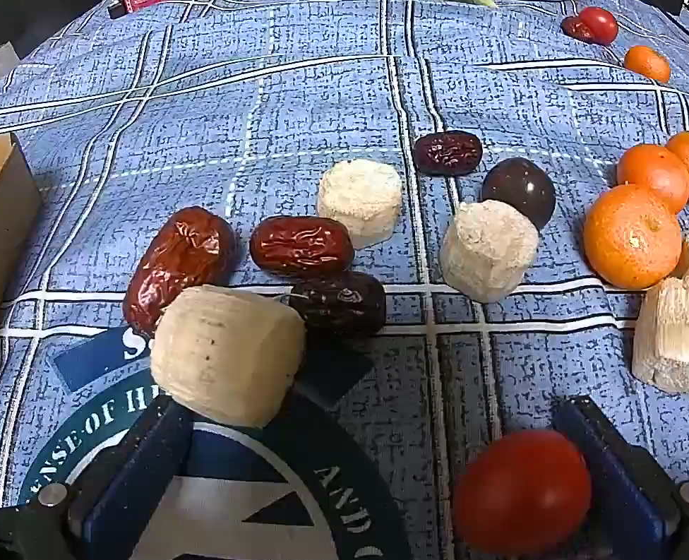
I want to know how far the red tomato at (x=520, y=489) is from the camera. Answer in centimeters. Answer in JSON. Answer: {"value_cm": 7.7}
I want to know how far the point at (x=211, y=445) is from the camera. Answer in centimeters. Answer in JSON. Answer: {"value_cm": 10.9}
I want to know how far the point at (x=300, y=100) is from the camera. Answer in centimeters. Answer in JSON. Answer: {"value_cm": 20.0}
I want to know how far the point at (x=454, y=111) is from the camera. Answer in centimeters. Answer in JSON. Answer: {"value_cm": 19.0}
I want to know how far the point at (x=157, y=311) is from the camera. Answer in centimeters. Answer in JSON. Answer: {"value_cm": 11.8}
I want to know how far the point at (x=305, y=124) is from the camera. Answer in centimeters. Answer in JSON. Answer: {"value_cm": 18.5}
